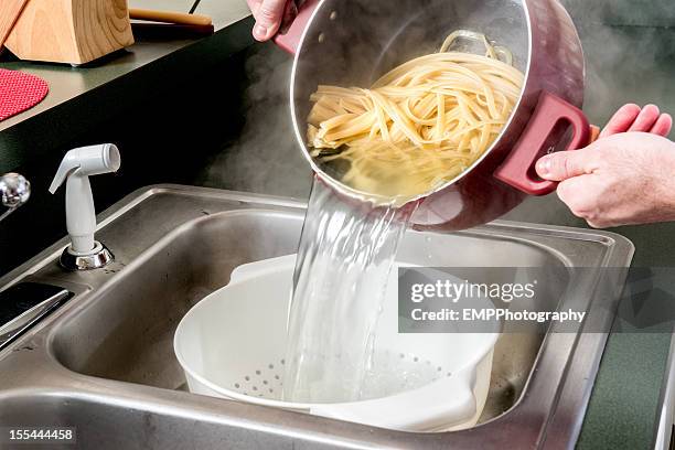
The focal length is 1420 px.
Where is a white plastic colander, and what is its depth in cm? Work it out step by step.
Location: (402, 361)
Edges: (179, 325), (485, 389)
Size in pixels = √((485 − 179)² + (389 − 325)²) = 313 px
True size ≈ 25.0 cm
Distance from the camera = focal length × true size ÷ size in pixels = 1420 × 25.0 ÷ 313 = 113.4 cm
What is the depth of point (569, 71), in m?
0.959
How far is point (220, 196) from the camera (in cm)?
127.5
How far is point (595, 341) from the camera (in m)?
1.033
